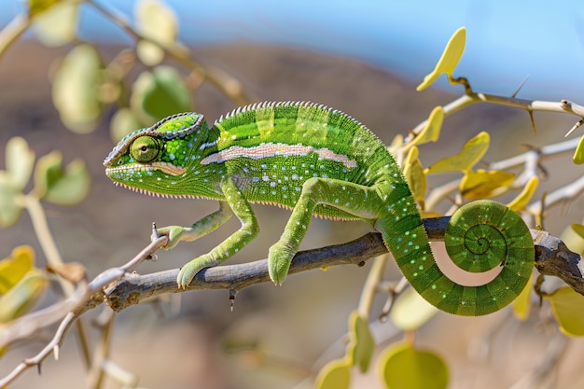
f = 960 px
How long is the chameleon near [320, 187] at its longest point?
[a] 720 millimeters
[b] 384 millimeters
[c] 205 millimeters
c

Tell me how far into the scene the chameleon near [320, 187] sits, measured from the camera.
[a] 443 millimeters
[b] 274 millimeters
a

